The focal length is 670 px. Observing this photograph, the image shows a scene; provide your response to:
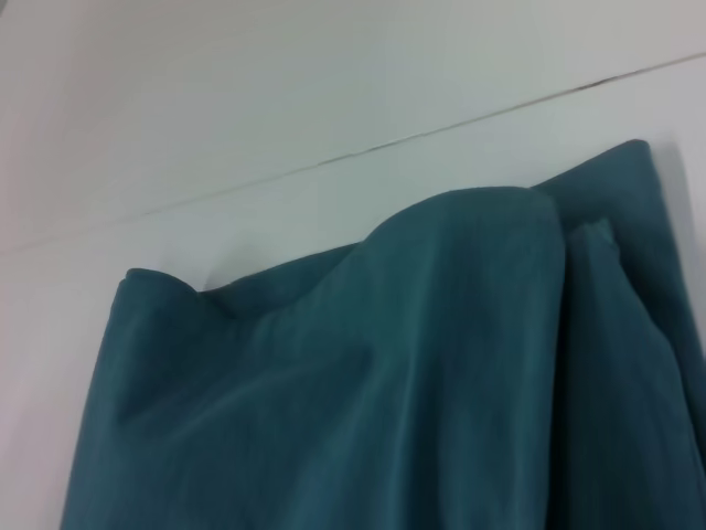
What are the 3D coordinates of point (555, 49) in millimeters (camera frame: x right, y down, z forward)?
(91, -102, 315)

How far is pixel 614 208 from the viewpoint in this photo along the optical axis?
0.829 ft

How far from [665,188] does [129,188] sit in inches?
13.97

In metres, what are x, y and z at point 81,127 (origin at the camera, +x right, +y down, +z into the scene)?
(-0.233, -0.117, 0.564)

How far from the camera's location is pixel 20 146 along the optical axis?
618mm

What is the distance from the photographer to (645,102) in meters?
0.275

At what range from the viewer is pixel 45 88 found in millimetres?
650

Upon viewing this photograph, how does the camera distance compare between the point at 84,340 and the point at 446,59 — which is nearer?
the point at 446,59

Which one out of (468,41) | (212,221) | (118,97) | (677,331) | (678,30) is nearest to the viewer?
(677,331)

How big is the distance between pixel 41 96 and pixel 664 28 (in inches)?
22.33

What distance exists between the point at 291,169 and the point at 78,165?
23.9 cm

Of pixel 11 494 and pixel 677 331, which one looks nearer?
pixel 677 331

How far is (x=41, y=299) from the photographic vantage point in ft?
1.540

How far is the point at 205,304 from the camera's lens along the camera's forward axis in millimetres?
334

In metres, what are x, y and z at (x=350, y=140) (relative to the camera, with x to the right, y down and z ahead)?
(-0.005, -0.069, 0.366)

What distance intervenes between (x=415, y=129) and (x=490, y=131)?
4.4cm

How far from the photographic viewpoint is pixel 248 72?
1.498ft

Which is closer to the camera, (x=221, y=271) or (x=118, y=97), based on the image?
(x=221, y=271)

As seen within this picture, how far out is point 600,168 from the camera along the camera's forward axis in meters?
0.264

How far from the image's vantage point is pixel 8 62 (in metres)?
0.747

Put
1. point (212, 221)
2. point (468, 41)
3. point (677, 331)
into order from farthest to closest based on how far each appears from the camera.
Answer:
point (212, 221) > point (468, 41) > point (677, 331)

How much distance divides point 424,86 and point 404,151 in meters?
0.041

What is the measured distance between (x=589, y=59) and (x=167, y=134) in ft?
0.982
